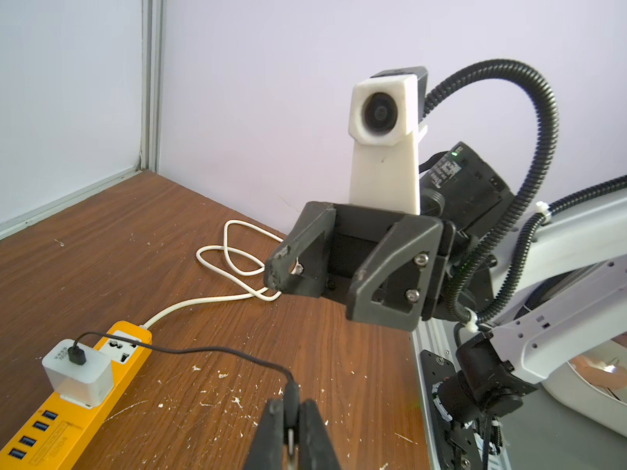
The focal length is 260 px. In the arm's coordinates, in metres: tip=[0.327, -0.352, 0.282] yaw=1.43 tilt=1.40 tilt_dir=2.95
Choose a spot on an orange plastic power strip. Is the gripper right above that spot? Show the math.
Orange plastic power strip: pixel (48, 446)
Spot straight below the gripper: (287, 405)
Offset right in the image ≈ -0.156 m
Offset up in the image ≈ 0.046 m, ignoring height (the point only appears below the landing spot because of the viewpoint)
Image right, in the arm's axes = (cos(yaw), sin(yaw)) = (cos(1.43), sin(1.43)) = (0.140, 0.990)
Image up, in the arm's axes = (-sin(yaw), cos(yaw)) = (-0.990, 0.140)
Move = offset right · image right + offset up · image up = -0.156 · (0.140, 0.990) + 0.046 · (-0.990, 0.140) = (-0.067, -0.148) m
Target = tip + move = (0.327, -0.352) + (-0.067, -0.148) = (0.260, -0.500) m
Length of the move = √((-0.067)² + (-0.148)²) = 0.162 m
Lined up (within 0.02 m)? 0.162 ≥ 0.02, so no
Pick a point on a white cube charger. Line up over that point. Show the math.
White cube charger: pixel (84, 382)
Spot straight below the gripper: (287, 405)
Offset right in the image ≈ -0.137 m
Offset up in the image ≈ 0.080 m
Image right, in the arm's axes = (cos(yaw), sin(yaw)) = (cos(1.43), sin(1.43)) = (0.140, 0.990)
Image up, in the arm's axes = (-sin(yaw), cos(yaw)) = (-0.990, 0.140)
Move = offset right · image right + offset up · image up = -0.137 · (0.140, 0.990) + 0.080 · (-0.990, 0.140) = (-0.098, -0.124) m
Target = tip + move = (0.327, -0.352) + (-0.098, -0.124) = (0.229, -0.476) m
Length of the move = √((-0.098)² + (-0.124)²) = 0.158 m
Lined up before moving (within 0.02 m)? 0.158 ≥ 0.02, so no
